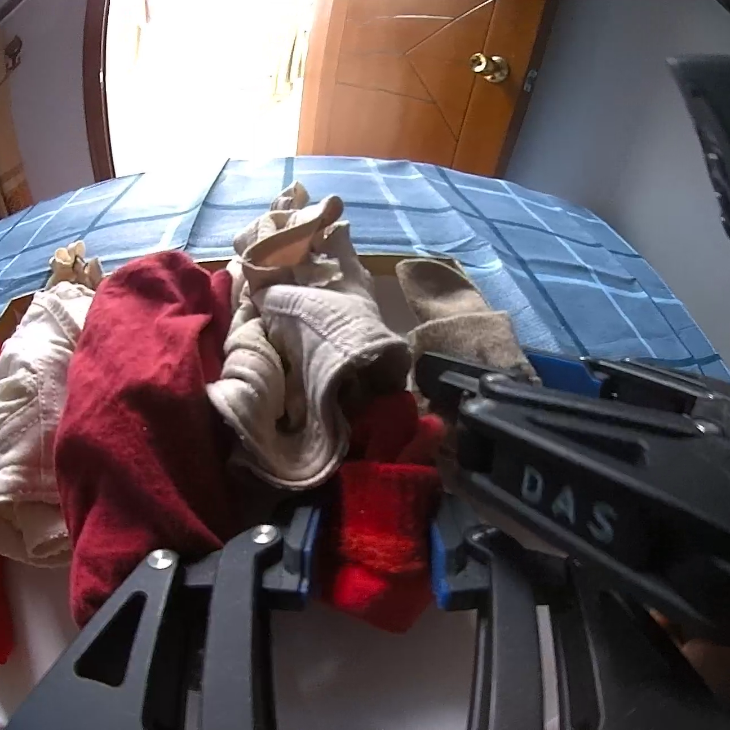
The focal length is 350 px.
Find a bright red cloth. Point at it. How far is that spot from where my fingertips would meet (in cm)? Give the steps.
Where the fingertips would meet: pixel (369, 472), depth ≈ 13.1 cm
Bright red cloth: pixel (379, 537), depth ≈ 8.2 cm
Forward = object depth - fingertip depth = 8.2 - 13.1 = -4.9 cm
Right of the fingertips ≈ 0.3 cm
Down from the fingertips ≈ 0.5 cm
Distance = √(forward² + right² + down²) = √((-4.9)² + 0.3² + 0.5²) = 4.9 cm
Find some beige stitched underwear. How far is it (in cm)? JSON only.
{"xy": [301, 386], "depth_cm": 9.3}
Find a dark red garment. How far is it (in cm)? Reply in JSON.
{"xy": [137, 363], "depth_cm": 8.0}
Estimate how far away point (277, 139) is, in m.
1.674
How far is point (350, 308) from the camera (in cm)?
9.2
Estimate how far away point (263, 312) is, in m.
0.099
